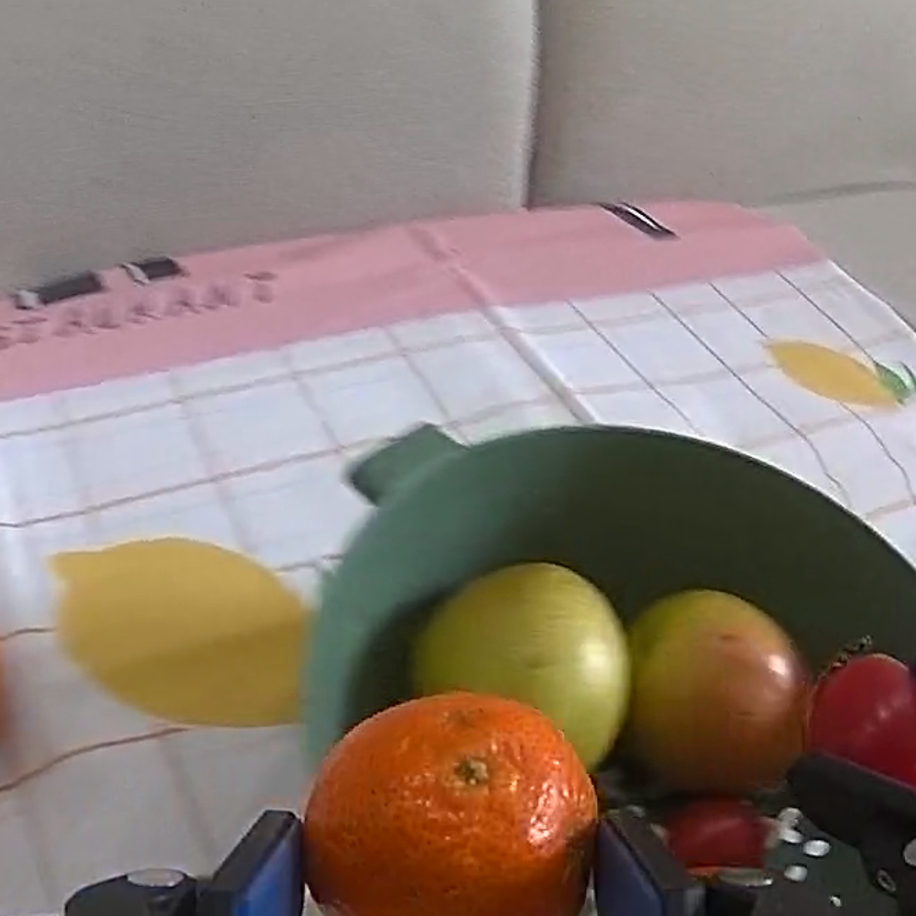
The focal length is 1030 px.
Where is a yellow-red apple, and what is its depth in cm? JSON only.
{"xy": [718, 686], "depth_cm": 29.2}
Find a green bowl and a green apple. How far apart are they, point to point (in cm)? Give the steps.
Green bowl: at (731, 486), depth ≈ 31.8 cm
Green apple: at (524, 644), depth ≈ 28.1 cm
Offset across the image ≈ 8.4 cm
Depth offset = 31.8 - 28.1 = 3.7 cm
Total distance = sqrt(offset across the image^2 + depth offset^2) = sqrt(8.4^2 + 3.7^2) = 9.2 cm
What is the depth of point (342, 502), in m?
0.38
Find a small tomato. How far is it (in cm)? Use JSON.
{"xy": [711, 831], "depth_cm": 29.8}
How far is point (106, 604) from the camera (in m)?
0.33
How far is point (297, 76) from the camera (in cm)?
48.2
